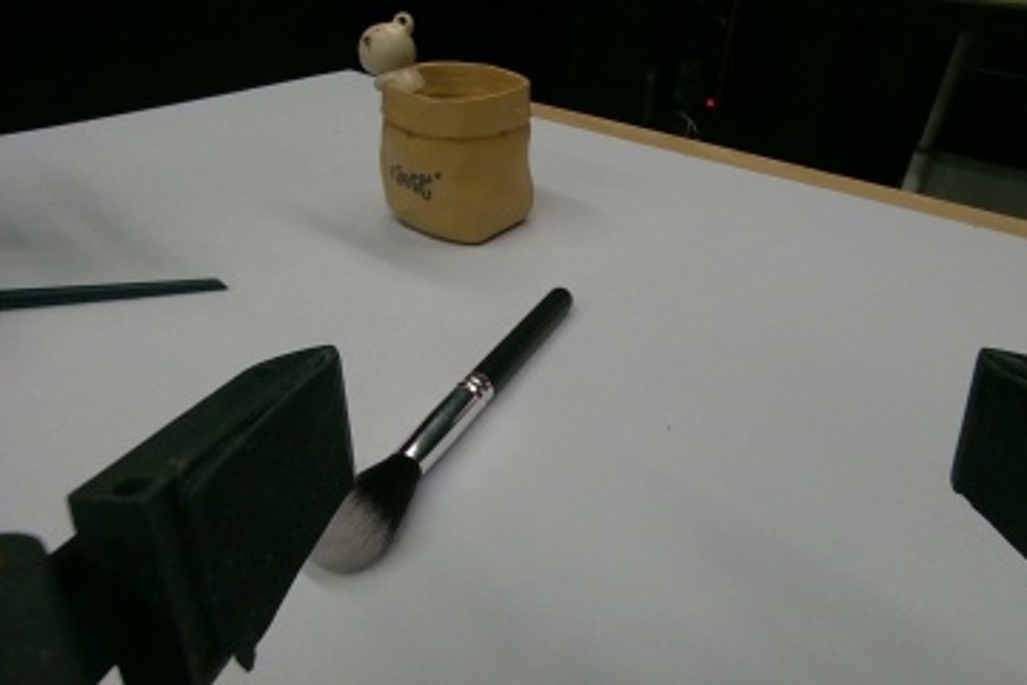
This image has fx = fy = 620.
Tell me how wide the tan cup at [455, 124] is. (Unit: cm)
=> 8 cm
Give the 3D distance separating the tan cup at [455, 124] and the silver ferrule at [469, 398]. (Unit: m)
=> 0.15 m
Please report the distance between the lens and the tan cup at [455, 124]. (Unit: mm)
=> 296 mm
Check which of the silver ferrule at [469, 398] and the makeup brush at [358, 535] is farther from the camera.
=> the silver ferrule
